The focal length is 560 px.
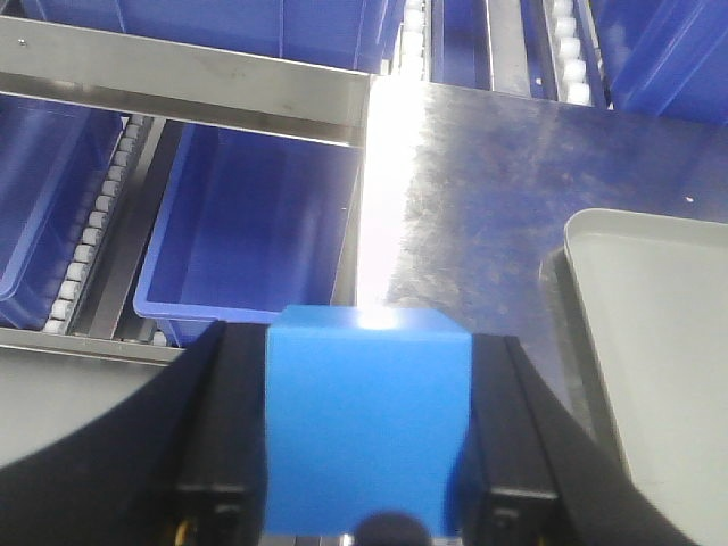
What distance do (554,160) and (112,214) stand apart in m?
0.81

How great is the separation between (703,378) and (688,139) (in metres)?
0.23

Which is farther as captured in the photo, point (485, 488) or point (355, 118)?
point (355, 118)

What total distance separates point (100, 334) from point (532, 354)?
74.4 centimetres

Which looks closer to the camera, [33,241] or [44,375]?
[33,241]

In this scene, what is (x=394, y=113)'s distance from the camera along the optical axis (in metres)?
0.45

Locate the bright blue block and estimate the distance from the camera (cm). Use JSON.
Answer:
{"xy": [366, 431], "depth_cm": 9.4}

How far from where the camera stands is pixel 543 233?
1.269ft

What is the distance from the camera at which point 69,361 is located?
3.392 ft

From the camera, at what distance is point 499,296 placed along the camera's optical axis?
0.35 meters

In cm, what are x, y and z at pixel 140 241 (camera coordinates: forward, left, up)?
(94.6, 35.5, 0.7)

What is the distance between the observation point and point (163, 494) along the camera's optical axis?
0.230 ft

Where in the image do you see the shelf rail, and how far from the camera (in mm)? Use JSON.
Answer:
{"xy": [172, 85], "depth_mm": 526}

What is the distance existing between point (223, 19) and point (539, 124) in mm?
272

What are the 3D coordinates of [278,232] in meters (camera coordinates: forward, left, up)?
(1.010, 0.134, 0.024)

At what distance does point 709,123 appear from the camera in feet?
1.60

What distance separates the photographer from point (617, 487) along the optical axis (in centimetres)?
7.5

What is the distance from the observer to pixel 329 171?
1.13 meters

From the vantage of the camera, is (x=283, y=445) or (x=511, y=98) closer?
(x=283, y=445)
